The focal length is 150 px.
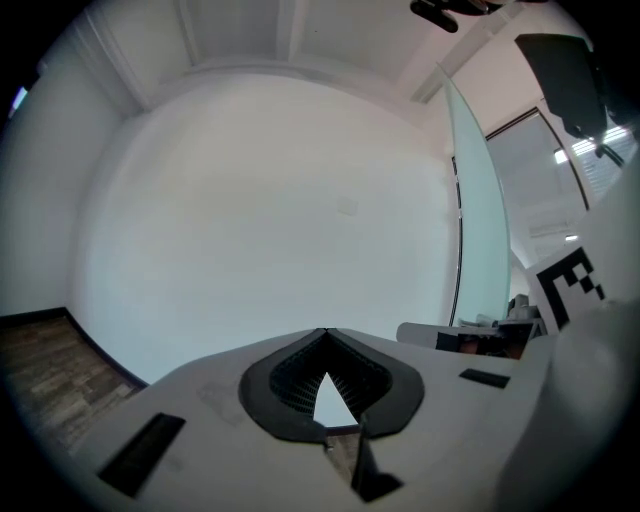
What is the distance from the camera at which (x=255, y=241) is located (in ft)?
2.187

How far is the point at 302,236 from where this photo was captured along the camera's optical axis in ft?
2.355

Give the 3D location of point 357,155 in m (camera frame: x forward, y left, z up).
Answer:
(0.820, -0.221, 0.620)

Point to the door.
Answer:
(478,231)

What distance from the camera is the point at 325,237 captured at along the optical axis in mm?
744

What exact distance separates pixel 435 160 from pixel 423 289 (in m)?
1.113

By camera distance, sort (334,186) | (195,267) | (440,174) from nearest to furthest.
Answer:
1. (195,267)
2. (334,186)
3. (440,174)

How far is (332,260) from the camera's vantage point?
0.745 metres

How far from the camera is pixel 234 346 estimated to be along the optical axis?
1.985ft

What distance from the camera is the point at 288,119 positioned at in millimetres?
738

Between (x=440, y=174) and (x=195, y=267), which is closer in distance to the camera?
(x=195, y=267)

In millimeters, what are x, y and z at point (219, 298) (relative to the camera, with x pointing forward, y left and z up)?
(610, 476, -201)

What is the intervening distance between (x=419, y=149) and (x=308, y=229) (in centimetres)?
117.2

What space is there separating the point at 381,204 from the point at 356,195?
16.7cm

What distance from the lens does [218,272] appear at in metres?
0.618

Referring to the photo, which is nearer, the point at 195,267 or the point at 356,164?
the point at 195,267

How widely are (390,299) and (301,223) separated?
0.654 meters

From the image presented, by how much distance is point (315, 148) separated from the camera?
2.500 ft
